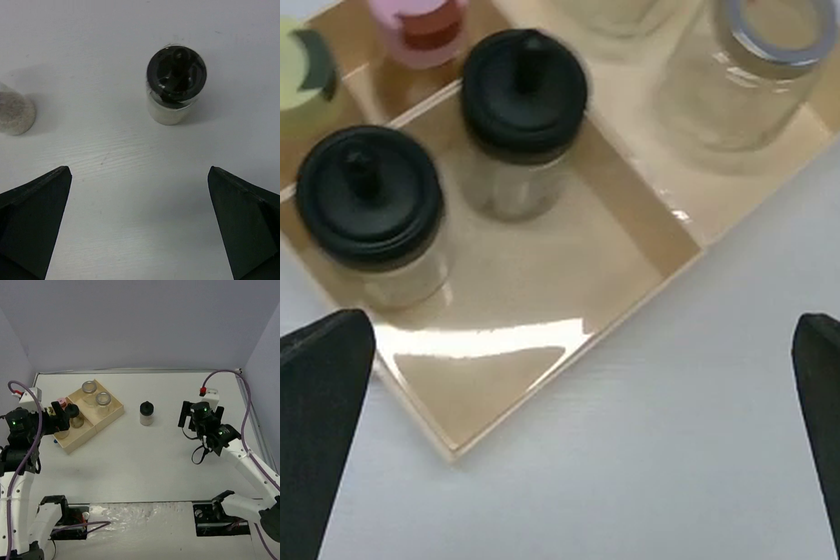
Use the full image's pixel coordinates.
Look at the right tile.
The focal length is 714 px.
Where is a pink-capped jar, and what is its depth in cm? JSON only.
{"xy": [418, 0], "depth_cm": 33.2}
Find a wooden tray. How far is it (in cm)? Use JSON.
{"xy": [498, 326], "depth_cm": 40.4}
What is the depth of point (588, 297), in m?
0.419
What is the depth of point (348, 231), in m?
0.292
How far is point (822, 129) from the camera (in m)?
0.484
